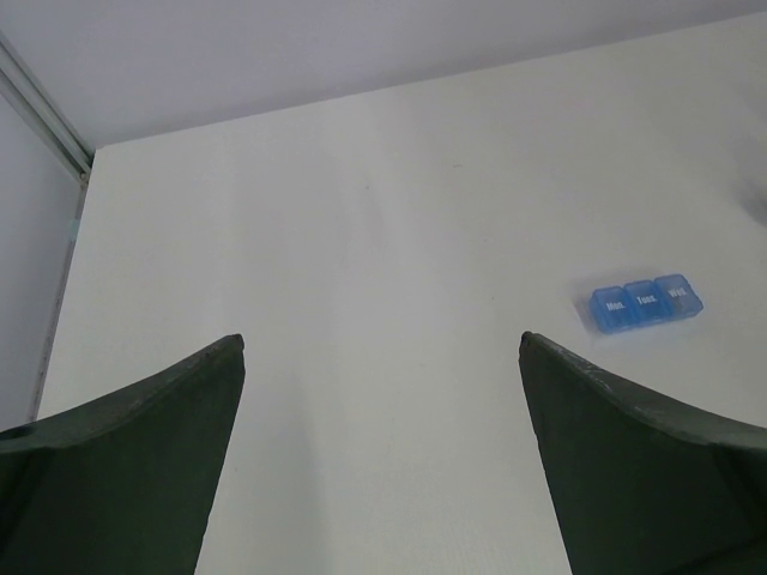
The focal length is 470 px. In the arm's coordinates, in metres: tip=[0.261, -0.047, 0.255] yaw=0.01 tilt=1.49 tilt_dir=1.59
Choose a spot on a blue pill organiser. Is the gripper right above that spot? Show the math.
Blue pill organiser: pixel (659, 300)
Spot straight below the gripper: (418, 502)
Gap right in the picture ≈ 0.217 m
Gap up in the picture ≈ 0.152 m
Picture right, in the arm's axes = (cos(yaw), sin(yaw)) = (cos(0.01), sin(0.01)) = (1.000, 0.010)
Picture up, in the arm's axes = (-sin(yaw), cos(yaw)) = (-0.010, 1.000)
Move = gap right × picture right + gap up × picture up = 0.217 × (1.000, 0.010) + 0.152 × (-0.010, 1.000) = (0.215, 0.154) m
Target = tip + move = (0.261, -0.047) + (0.215, 0.154) = (0.476, 0.107) m
Length of the move = √(0.215² + 0.154²) = 0.264 m
Lined up (within 0.02 m)? 0.264 ≥ 0.02, so no
